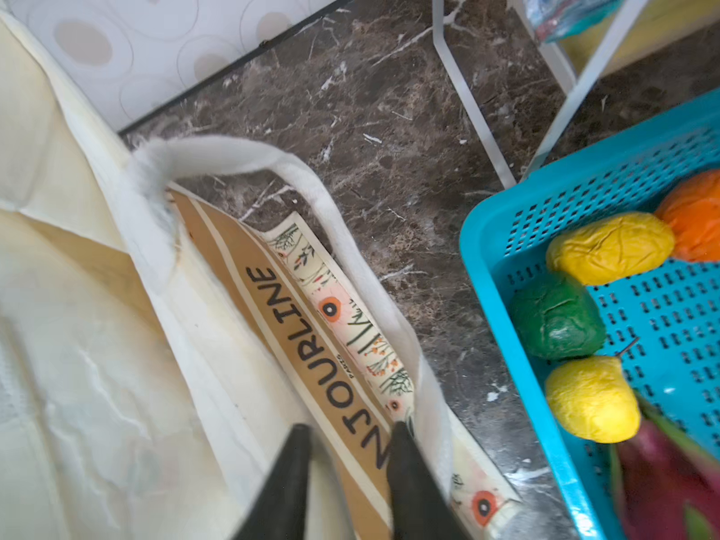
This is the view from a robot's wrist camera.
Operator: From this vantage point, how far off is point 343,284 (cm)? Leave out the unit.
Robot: 34.2
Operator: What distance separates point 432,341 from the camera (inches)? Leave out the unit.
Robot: 12.5
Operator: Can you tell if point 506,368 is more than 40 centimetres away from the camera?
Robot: no
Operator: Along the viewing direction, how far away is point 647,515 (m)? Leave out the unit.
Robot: 0.219
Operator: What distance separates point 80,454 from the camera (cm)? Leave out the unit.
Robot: 12.8
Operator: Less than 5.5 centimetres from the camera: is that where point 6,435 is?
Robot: no
